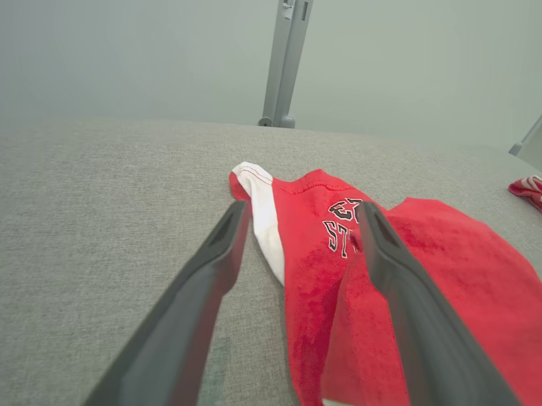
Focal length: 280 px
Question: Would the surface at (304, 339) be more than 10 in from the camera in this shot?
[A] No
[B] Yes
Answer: A

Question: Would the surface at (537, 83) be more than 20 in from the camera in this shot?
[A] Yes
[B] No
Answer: A

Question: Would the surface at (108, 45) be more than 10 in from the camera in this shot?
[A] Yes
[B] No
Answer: A

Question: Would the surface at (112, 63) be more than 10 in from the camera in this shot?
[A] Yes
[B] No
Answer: A

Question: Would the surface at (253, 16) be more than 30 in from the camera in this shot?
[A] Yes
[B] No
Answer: B

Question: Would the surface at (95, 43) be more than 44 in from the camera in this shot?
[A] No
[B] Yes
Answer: A

